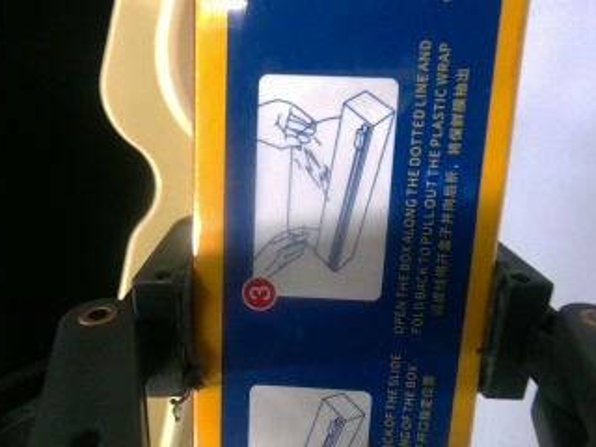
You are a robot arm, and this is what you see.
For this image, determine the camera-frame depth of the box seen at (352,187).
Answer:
Approx. 73 mm.
